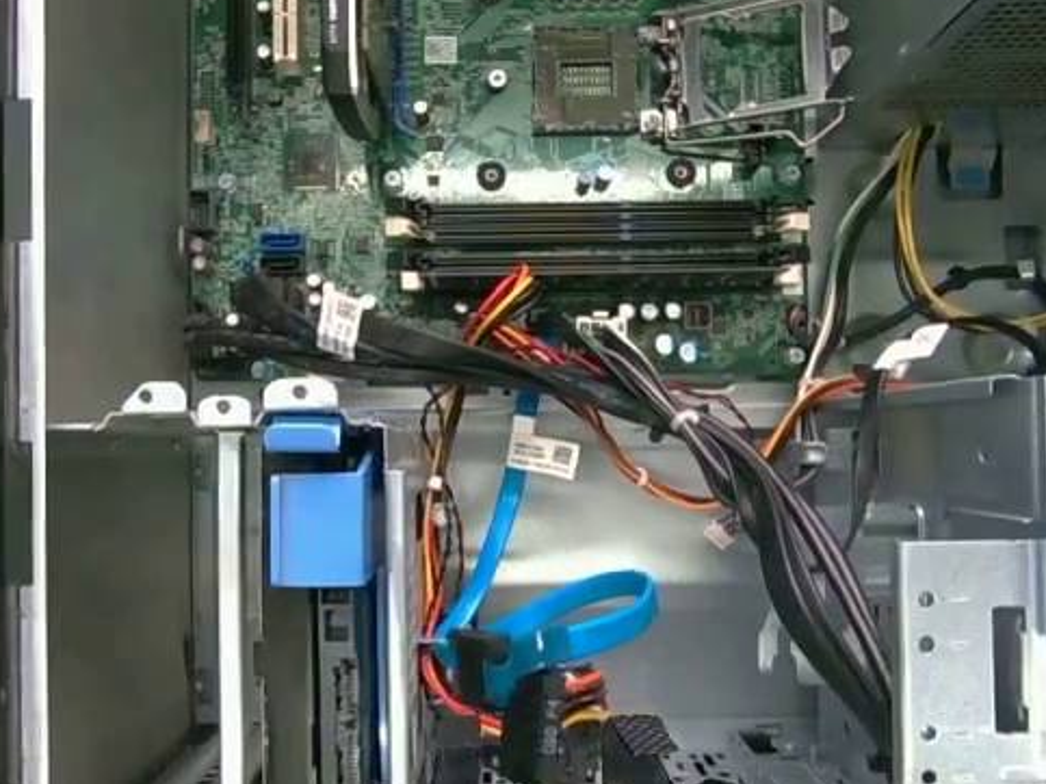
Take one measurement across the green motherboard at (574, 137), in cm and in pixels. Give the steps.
Actual size ≈ 23.2 cm
Opposite edges: (193, 137), (789, 137)
Size in the image = 789 - 193 = 596 px
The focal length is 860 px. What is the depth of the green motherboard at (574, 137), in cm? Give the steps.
Distance from the camera = focal length * actual size / size in the image = 860 * 23.2 / 596 = 33.5 cm
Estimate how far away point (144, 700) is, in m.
0.288
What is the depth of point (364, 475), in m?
0.203
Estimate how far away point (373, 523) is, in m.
0.208
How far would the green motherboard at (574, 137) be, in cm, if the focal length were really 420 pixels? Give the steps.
Distance from the camera = focal length * actual size / size in the image = 420 * 23.2 / 596 = 16.3 cm
